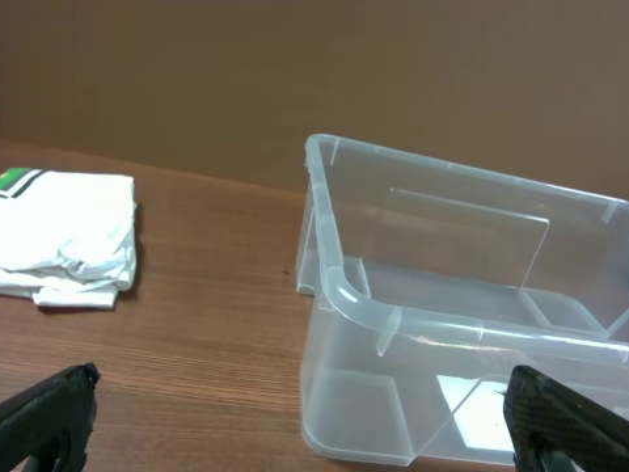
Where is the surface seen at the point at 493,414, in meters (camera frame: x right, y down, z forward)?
(0.103, 0.103, 0.245)

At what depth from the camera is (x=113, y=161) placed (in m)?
0.58

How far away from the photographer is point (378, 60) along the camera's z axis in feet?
1.73

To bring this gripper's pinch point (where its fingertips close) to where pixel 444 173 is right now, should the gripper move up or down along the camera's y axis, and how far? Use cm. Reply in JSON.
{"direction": "up", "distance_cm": 9.9}

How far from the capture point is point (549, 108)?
56.8 centimetres

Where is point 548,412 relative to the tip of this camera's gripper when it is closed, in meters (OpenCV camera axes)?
(0.047, -0.001, -0.015)

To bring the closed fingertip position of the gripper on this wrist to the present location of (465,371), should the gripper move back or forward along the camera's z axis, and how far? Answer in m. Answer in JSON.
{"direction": "forward", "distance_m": 0.121}

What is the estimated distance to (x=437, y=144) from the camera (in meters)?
0.59

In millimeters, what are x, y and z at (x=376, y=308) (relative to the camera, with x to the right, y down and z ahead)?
(27, 32, 189)

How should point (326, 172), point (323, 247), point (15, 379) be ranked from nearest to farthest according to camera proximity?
point (323, 247)
point (15, 379)
point (326, 172)

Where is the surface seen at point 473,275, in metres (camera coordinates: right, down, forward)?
(0.191, 0.048, 0.516)

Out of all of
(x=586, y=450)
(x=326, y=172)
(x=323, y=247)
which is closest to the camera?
(x=586, y=450)

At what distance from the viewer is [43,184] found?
42.5cm

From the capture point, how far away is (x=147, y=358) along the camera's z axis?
30.9 centimetres

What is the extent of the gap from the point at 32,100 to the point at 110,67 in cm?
11.9

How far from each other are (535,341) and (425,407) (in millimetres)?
73

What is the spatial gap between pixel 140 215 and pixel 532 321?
0.45m

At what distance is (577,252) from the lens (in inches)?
19.87

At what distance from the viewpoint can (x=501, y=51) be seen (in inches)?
20.71

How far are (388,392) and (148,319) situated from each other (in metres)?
0.21

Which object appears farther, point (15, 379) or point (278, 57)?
point (278, 57)

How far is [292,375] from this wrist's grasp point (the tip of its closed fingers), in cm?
24.3

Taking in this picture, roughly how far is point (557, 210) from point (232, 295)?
0.36 metres

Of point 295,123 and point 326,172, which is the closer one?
point 326,172

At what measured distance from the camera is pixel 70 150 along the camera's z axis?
57.6 cm

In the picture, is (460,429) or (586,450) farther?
(460,429)

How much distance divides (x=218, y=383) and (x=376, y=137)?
39.9 centimetres
